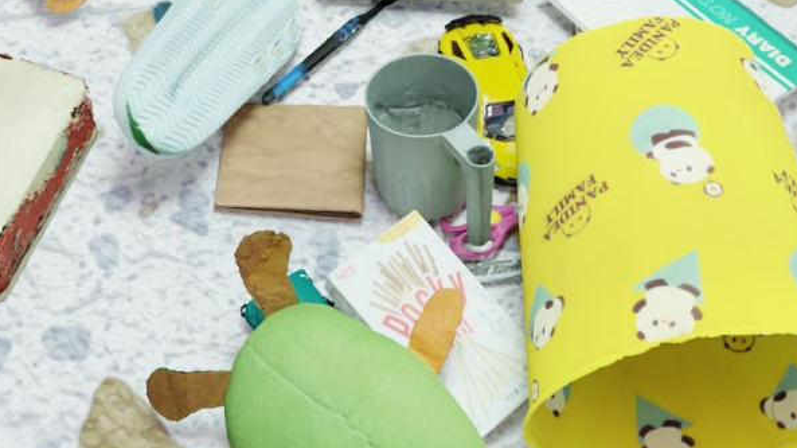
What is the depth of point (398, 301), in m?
0.866
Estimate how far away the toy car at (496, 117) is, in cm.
100.2
